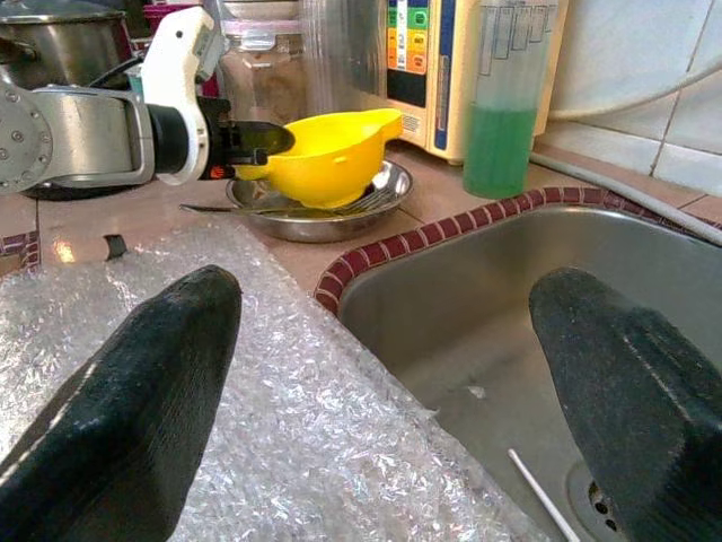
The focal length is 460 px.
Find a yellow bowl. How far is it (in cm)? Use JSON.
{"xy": [334, 158], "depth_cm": 33.3}
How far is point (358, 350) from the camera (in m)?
0.22
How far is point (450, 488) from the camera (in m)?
0.15
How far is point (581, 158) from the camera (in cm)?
51.1
